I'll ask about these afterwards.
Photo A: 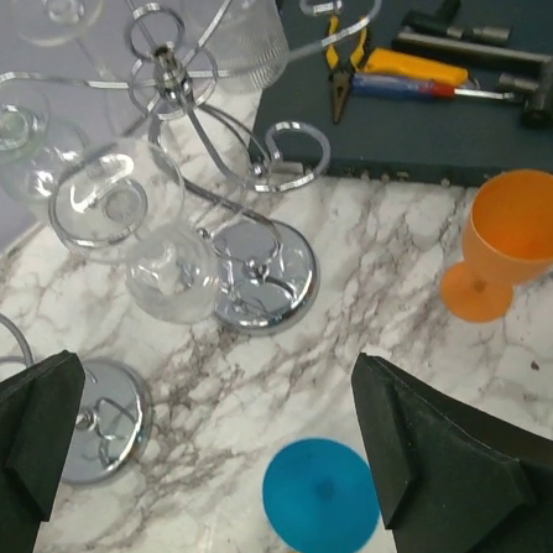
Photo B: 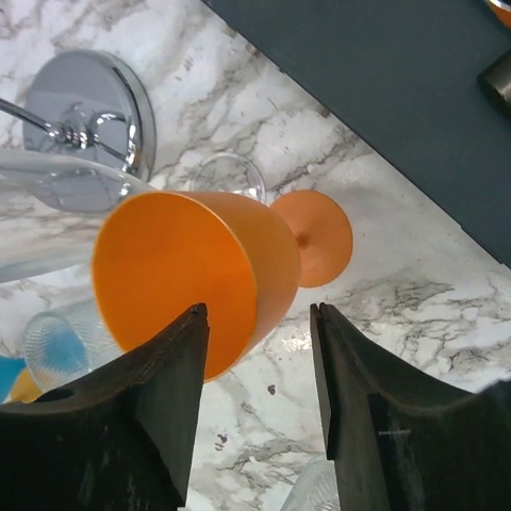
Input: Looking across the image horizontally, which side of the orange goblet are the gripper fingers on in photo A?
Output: Left.
